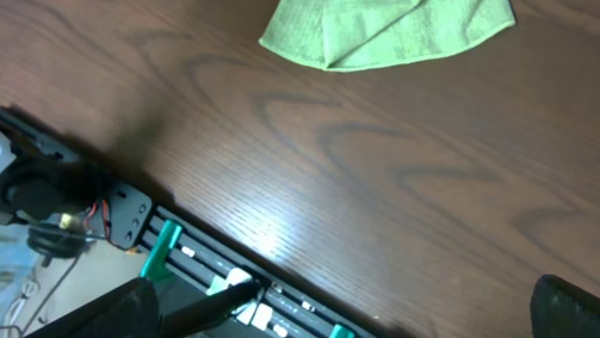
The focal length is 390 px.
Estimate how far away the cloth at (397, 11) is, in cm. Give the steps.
Actual size ~ 27.8 cm
Endpoints: (276, 11), (511, 11)
Size in pixels = 511 - 276 = 235 px
Depth = focal length * actual size / size in pixels = 390 * 27.8 / 235 = 46.1 cm
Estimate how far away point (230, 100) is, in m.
0.490
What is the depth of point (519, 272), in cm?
39.8
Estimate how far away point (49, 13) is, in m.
0.569
